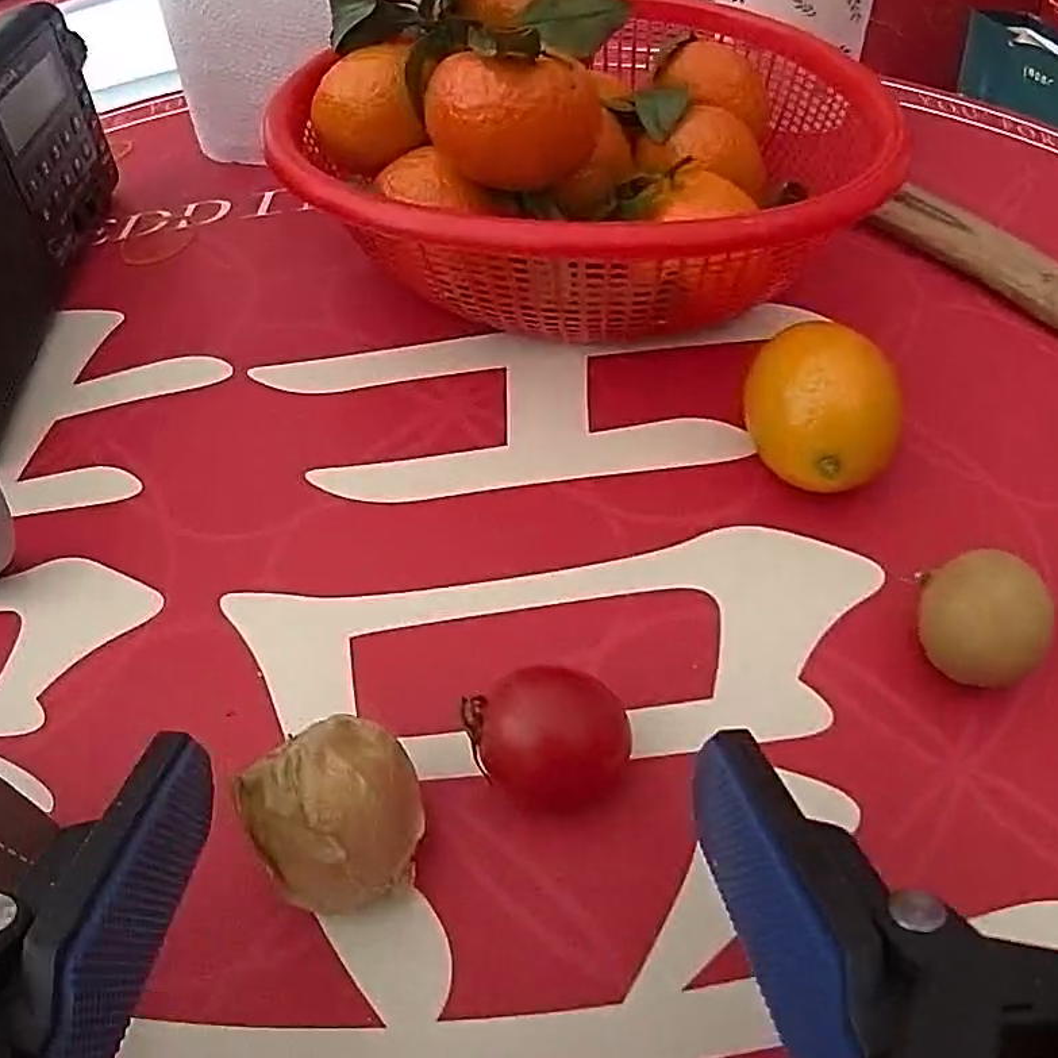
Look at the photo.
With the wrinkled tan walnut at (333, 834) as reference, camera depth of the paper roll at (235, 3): farther.
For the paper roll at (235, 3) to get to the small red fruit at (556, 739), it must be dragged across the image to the right.
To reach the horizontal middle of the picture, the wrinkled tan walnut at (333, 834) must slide right.
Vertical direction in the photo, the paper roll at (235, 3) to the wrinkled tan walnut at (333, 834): down.
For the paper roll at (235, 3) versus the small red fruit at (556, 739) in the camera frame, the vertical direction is up.
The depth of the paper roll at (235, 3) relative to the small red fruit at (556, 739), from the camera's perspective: farther.
